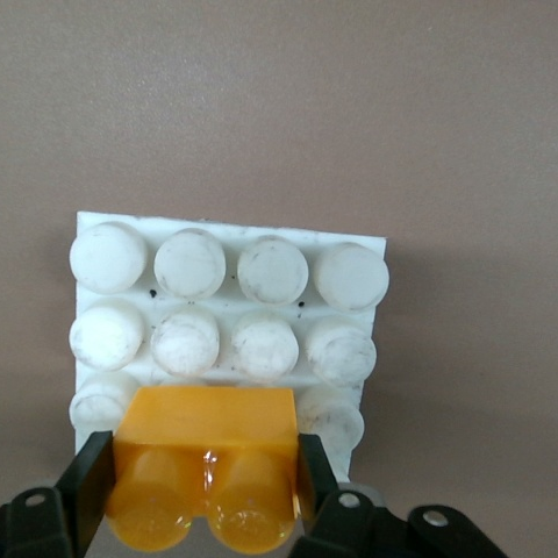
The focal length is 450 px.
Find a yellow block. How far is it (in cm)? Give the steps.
Location: (210, 452)
Edges: (116, 466), (296, 472)
Size in pixels = √((296 - 116)² + (472 - 466)²) = 180 px
Physical size ≈ 5.7 cm
Depth = focal length × physical size / size in pixels = 450 × 5.7 / 180 = 14.2 cm
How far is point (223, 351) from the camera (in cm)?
19.0
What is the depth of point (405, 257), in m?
0.195
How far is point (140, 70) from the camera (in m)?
0.174
